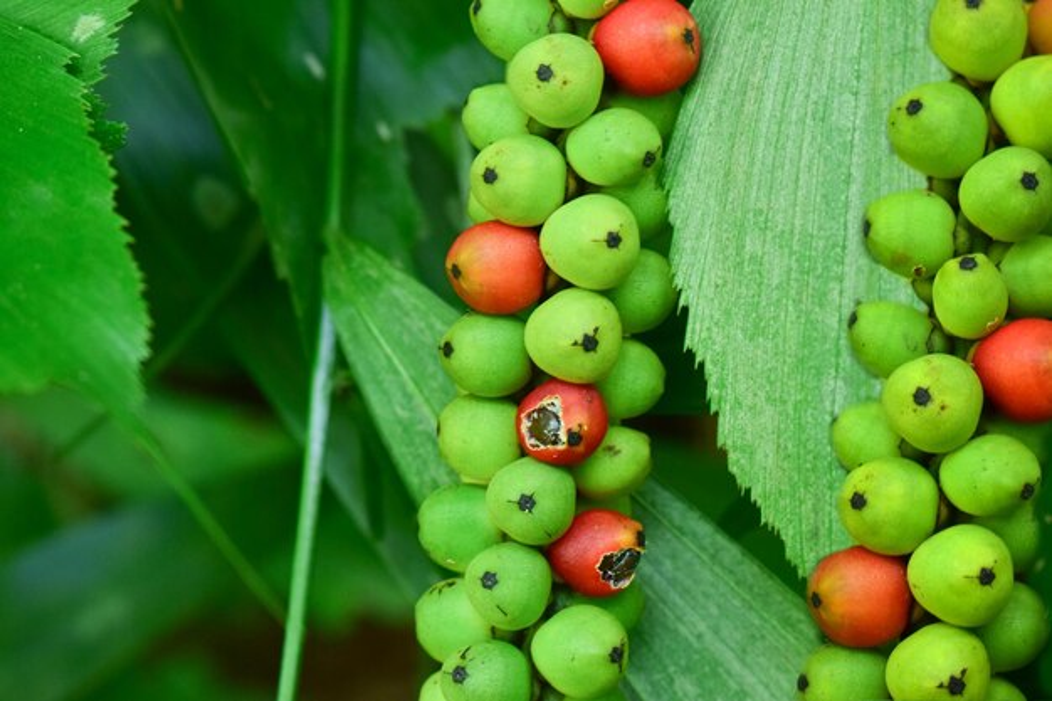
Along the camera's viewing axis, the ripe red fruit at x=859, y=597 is 300 millimetres out.
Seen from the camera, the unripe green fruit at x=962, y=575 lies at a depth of 292 millimetres.
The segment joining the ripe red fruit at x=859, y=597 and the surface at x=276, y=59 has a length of 156 millimetres.
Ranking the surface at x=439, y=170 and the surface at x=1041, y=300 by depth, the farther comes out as the surface at x=439, y=170.
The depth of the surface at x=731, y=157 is 325 millimetres.
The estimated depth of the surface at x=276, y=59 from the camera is 391 millimetres.
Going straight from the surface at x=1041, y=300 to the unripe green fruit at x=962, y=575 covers 42 millimetres.
